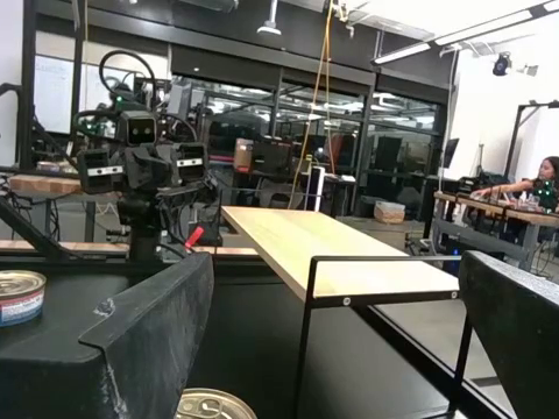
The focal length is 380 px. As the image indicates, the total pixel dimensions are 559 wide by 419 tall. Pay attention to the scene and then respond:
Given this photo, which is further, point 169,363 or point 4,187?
point 4,187

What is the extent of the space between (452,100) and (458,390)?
15.197ft

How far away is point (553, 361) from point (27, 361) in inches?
3.41

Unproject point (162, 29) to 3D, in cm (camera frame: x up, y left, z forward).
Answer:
(172.3, 111.3, 370.5)

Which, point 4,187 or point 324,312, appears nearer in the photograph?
point 324,312

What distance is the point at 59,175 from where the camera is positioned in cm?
144.6

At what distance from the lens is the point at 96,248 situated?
2.499ft

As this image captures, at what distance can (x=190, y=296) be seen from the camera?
0.09m

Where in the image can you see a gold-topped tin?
(214,404)

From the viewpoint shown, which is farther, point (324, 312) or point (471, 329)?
point (324, 312)

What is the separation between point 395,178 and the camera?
462.8cm

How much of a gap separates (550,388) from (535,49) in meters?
5.32

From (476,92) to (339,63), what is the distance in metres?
1.66

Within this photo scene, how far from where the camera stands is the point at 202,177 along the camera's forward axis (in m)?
0.64

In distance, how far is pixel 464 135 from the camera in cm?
430.0

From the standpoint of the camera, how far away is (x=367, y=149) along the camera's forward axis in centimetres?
448.5

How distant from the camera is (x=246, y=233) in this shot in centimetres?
50.7

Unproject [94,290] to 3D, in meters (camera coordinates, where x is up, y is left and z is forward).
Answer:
(-0.129, 0.293, 0.628)
